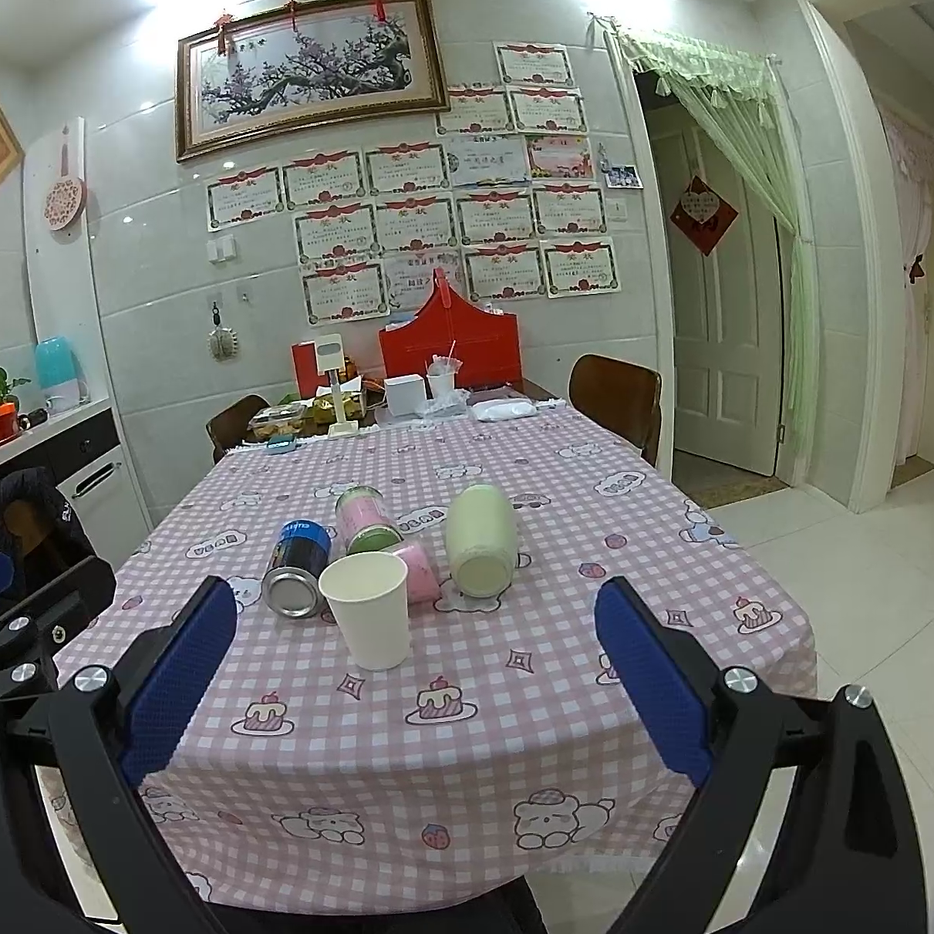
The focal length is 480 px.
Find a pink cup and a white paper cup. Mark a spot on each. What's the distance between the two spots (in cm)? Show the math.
Pink cup: pixel (422, 576), depth ≈ 44.3 cm
White paper cup: pixel (362, 587), depth ≈ 37.2 cm
Difference across the image ≈ 5.1 cm
Depth difference = 44.3 − 37.2 = 7.1 cm
Distance = √(difference across the image² + depth difference²) = √(5.1² + 7.1²) = 8.7 cm
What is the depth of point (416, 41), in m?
1.216
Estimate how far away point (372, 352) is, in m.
1.590
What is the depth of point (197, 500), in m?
0.828
